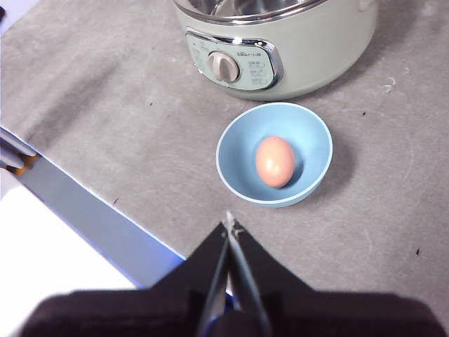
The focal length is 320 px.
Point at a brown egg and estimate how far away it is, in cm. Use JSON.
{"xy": [273, 160], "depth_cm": 34.0}
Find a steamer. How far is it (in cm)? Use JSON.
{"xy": [280, 49], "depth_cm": 32.8}
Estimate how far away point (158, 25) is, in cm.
57.0
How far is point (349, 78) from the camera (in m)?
0.409
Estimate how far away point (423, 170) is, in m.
0.332
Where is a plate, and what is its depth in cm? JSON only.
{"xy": [242, 176], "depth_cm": 36.0}
